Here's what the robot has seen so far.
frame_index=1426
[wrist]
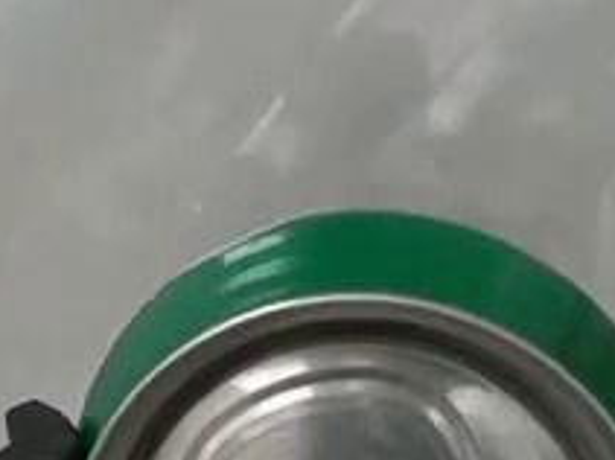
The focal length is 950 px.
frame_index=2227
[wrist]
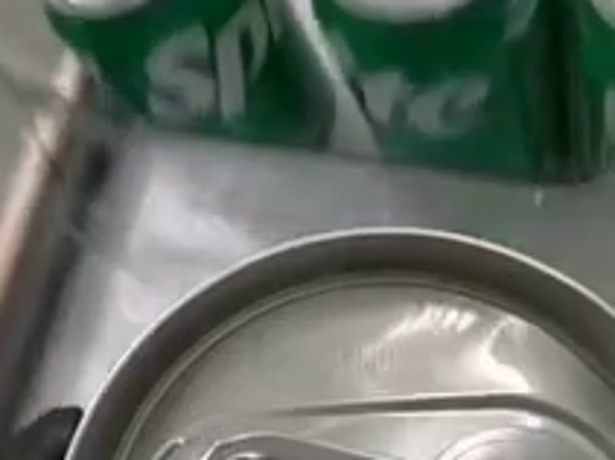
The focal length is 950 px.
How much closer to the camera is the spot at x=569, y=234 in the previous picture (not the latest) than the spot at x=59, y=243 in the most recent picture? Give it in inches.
7.2 in

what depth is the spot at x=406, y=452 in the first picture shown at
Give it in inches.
About 3.8 in

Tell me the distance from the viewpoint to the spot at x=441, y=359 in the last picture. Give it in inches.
About 3.5 in

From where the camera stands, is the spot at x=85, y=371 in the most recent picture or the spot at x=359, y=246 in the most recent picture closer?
The spot at x=359, y=246 in the most recent picture

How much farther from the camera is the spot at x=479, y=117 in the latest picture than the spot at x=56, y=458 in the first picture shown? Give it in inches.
6.8 in

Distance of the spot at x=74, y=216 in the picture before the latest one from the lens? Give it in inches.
About 8.5 in

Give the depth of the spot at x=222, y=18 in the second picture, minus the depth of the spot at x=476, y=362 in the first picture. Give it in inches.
7.0 in

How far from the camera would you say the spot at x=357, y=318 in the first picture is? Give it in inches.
About 3.8 in

